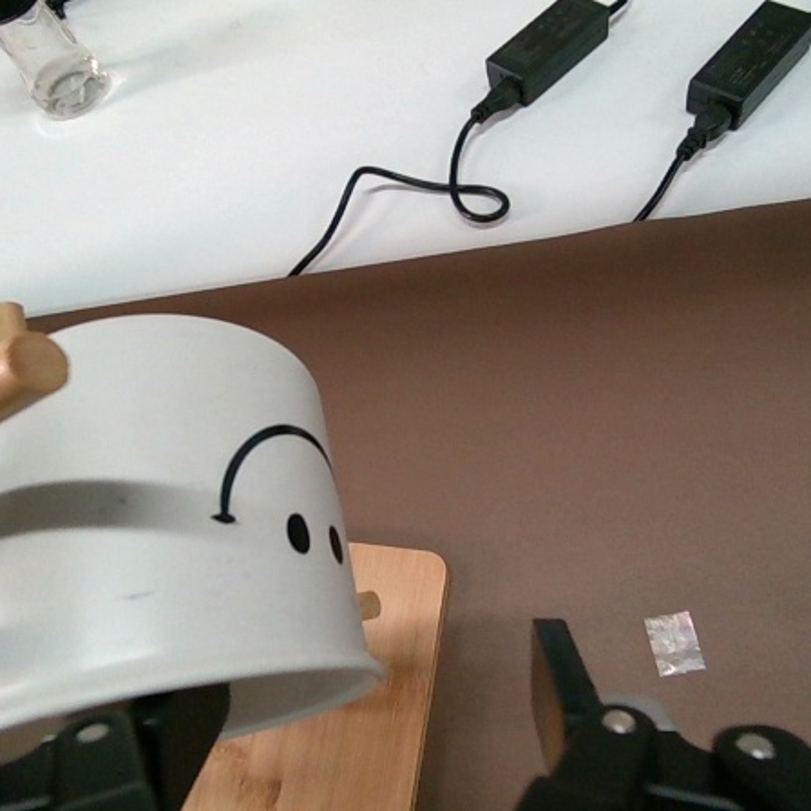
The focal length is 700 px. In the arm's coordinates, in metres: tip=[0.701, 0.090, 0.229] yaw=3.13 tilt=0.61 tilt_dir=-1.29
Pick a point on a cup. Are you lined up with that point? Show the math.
Cup: at (154, 547)
Where the gripper would land if lowered vertically: (379, 649)
Offset right in the picture ≈ -0.030 m
Offset up in the picture ≈ 0.014 m
Picture right, in the arm's axes = (cos(yaw), sin(yaw)) = (cos(3.13), sin(3.13)) = (-1.000, 0.012)
Picture up, in the arm's axes = (-sin(yaw), cos(yaw)) = (-0.012, -1.000)
Move = offset right * picture right + offset up * picture up = -0.030 * (-1.000, 0.012) + 0.014 * (-0.012, -1.000) = (0.030, -0.014) m
Goal = tip + move = (0.701, 0.090) + (0.030, -0.014) = (0.731, 0.076) m
Length of the move = sqrt(0.030^2 + (-0.014)^2) = 0.033 m
Lined up (within 0.02 m)? 0.033 >= 0.02, so no
